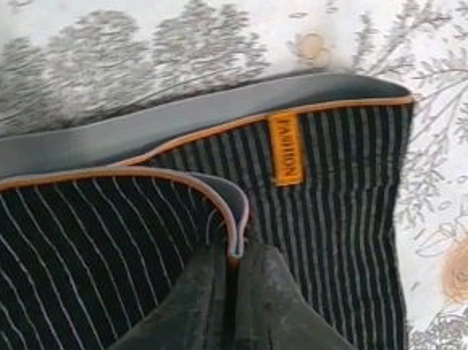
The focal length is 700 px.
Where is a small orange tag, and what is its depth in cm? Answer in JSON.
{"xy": [284, 125], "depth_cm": 26.2}
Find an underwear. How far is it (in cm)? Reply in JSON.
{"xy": [60, 221], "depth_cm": 20.4}
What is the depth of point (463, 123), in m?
0.328
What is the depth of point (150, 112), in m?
0.241
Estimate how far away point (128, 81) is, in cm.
23.5
